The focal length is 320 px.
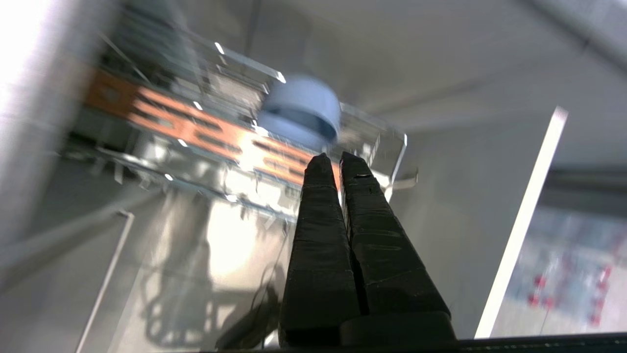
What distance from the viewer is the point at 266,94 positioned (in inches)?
17.12

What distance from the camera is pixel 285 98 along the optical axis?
40.6 centimetres

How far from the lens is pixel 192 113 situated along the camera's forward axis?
434 mm

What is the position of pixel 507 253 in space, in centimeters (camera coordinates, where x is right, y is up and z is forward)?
(17.8, -6.7, 28.8)

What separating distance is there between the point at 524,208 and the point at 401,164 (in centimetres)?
25.0

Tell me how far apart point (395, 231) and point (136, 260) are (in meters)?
0.69

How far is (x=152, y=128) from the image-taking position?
42.1 centimetres

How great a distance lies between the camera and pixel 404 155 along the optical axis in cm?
53.1

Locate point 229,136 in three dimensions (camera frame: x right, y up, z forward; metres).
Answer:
(-0.116, 0.061, 0.442)

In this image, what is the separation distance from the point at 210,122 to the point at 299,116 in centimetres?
12.8

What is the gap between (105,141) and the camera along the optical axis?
1.435 feet

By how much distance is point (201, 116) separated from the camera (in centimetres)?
43.6

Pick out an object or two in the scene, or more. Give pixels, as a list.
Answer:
- bowl [301, 115]

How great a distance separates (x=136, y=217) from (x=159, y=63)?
0.29 meters

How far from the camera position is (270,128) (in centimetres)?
46.2
